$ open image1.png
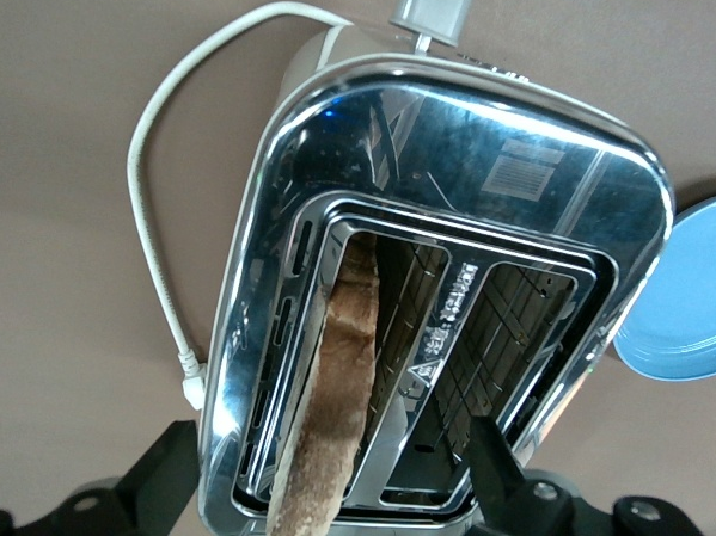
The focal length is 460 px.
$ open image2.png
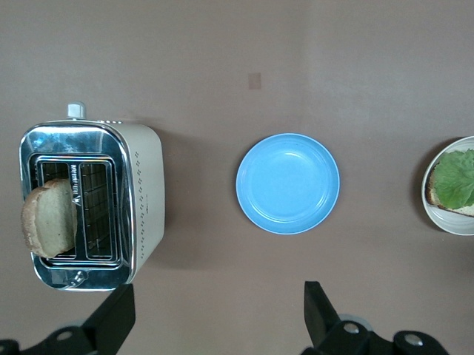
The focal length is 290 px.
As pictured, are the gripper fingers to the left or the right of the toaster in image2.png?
right
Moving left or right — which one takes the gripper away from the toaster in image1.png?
left
